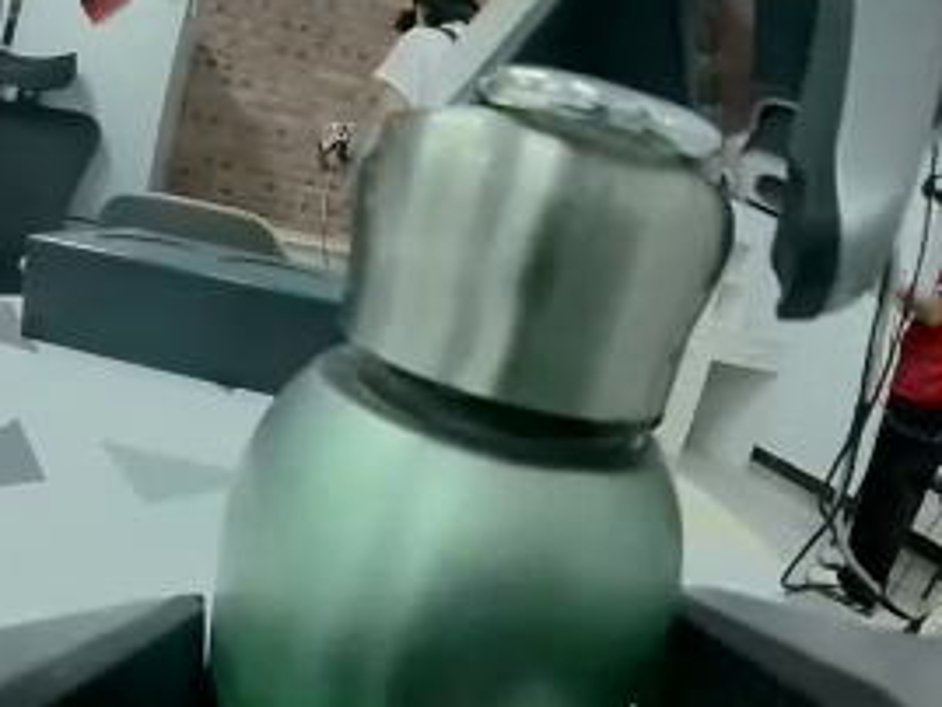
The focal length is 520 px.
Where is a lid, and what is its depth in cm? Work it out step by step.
Pixel: (537, 232)
Edges: (501, 400), (574, 75)
Size in pixels = sqrt((574 - 501)^2 + (400 - 75)^2) = 333 px
True size ≈ 4.6 cm
Distance from the camera = focal length * true size / size in pixels = 520 * 4.6 / 333 = 7.2 cm
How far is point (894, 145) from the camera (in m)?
0.060
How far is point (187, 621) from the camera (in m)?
0.093
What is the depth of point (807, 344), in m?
2.702
